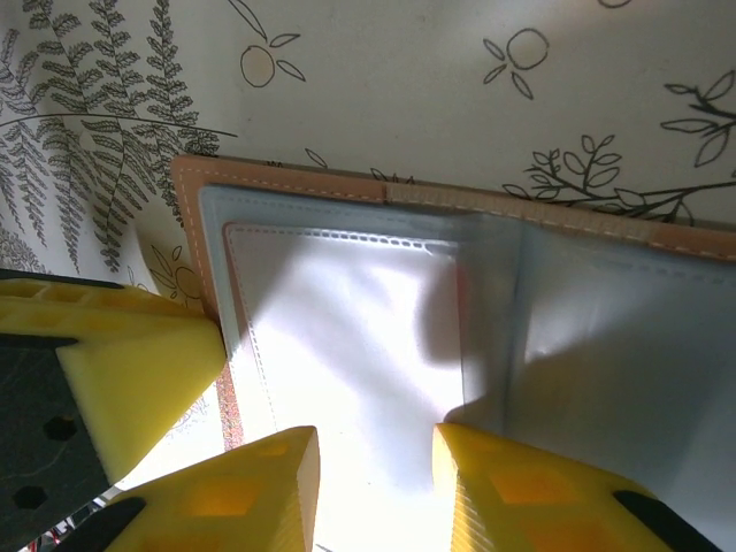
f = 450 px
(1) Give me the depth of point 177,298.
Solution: roughly 136 mm
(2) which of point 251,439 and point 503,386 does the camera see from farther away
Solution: point 251,439
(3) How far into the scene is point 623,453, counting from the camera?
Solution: roughly 81 mm
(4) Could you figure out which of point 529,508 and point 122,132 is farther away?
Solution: point 122,132
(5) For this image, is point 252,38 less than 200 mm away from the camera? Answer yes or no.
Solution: yes
